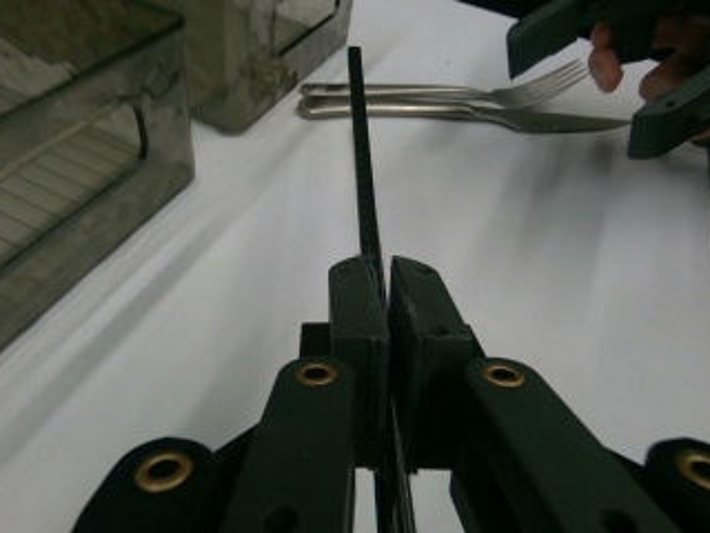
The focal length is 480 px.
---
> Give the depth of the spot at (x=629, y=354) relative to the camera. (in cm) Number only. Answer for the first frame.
20.9
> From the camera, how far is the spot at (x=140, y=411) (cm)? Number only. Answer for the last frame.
15.9
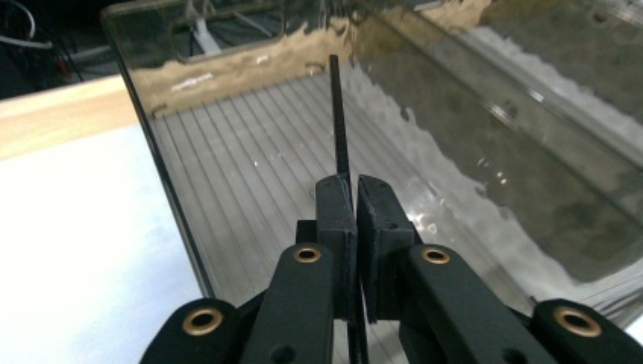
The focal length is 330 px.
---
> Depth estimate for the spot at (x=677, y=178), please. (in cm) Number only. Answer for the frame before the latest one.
30.3
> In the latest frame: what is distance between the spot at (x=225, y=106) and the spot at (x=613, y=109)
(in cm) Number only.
32.2
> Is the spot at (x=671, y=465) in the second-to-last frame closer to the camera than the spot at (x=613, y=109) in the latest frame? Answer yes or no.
yes
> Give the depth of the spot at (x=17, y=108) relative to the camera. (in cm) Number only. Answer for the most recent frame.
24.6
